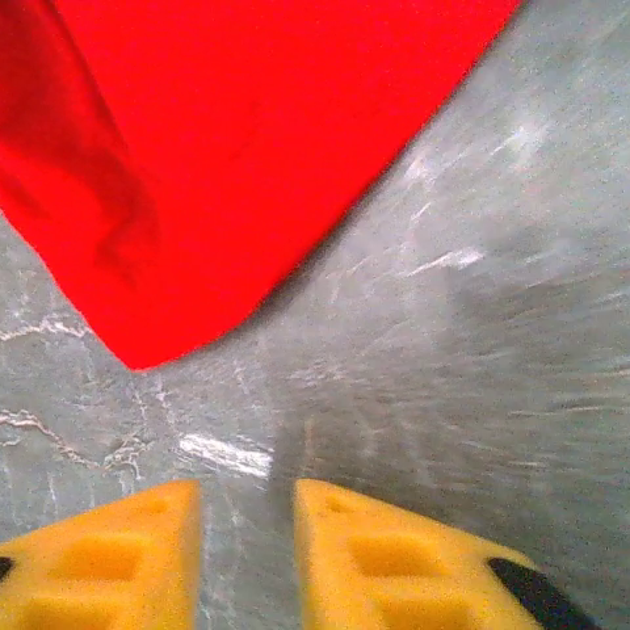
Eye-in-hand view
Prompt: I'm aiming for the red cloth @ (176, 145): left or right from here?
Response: Pretty sure it's left.

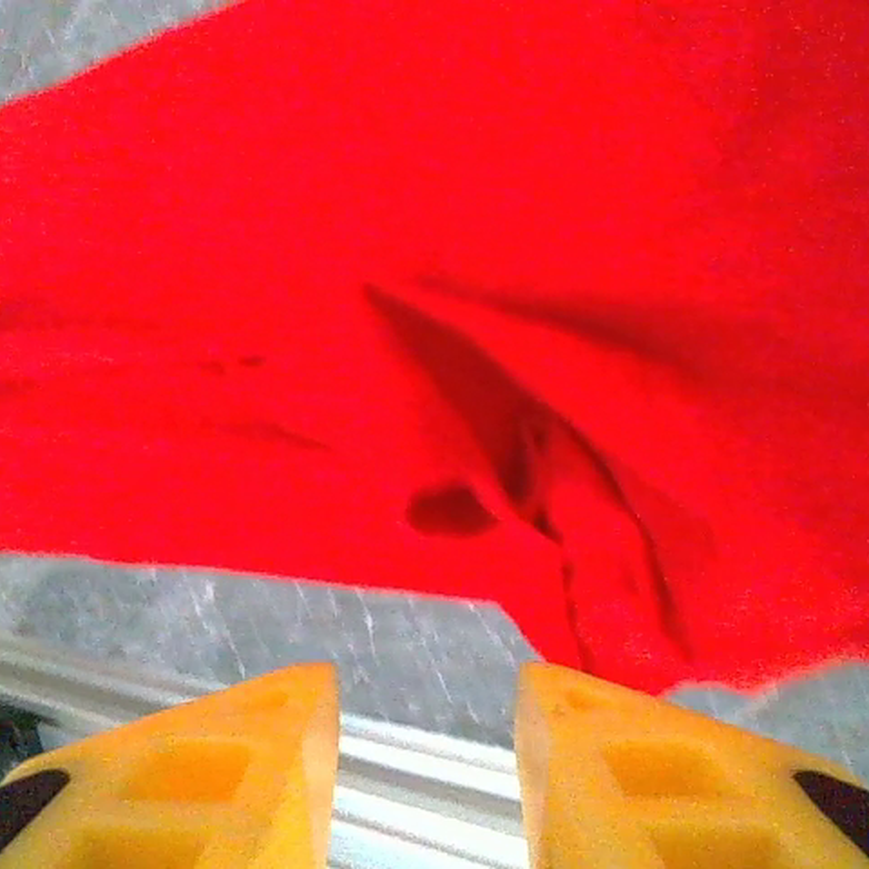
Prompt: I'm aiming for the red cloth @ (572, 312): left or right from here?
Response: Pretty sure it's right.

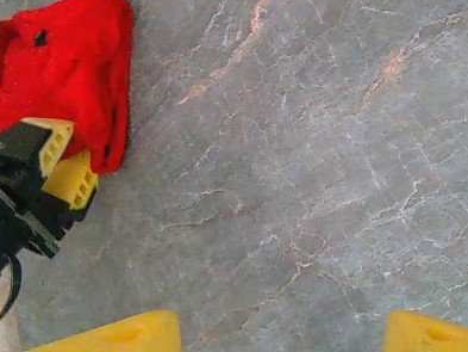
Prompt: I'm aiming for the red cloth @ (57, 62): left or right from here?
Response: Pretty sure it's left.

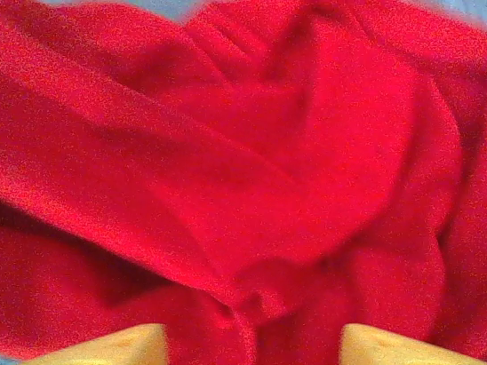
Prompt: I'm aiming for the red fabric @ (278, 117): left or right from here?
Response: Pretty sure it's right.

